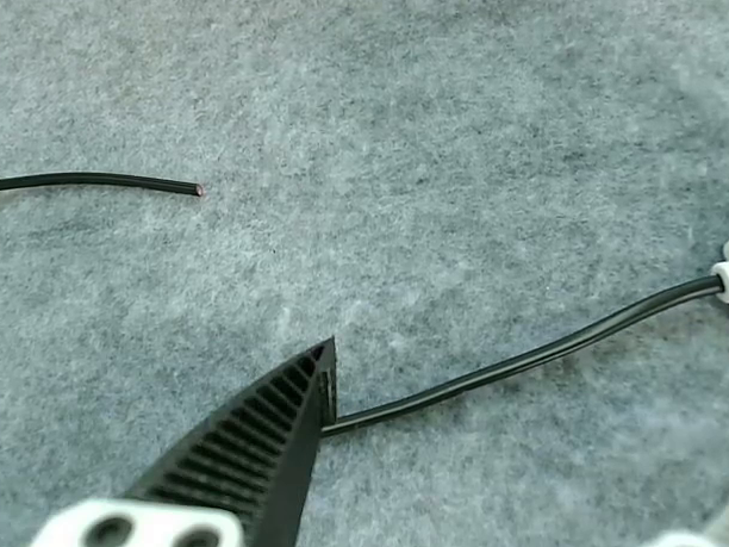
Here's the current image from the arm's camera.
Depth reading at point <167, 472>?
From the lens, point <167, 472> is about 8.5 centimeters away.

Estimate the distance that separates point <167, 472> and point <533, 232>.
As the crow flies, point <167, 472> to point <533, 232> is 13.1 centimeters.

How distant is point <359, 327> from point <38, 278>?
As the crow flies, point <38, 278> to point <359, 327> is 12.1 centimeters.

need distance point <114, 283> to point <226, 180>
Going straight from point <114, 283> to point <226, 180> covers 5.4 centimeters.

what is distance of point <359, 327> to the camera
From where the picture was taken, point <359, 327> is about 17.3 centimeters away.

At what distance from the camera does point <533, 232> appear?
The camera is separated from point <533, 232> by 17.3 centimeters.

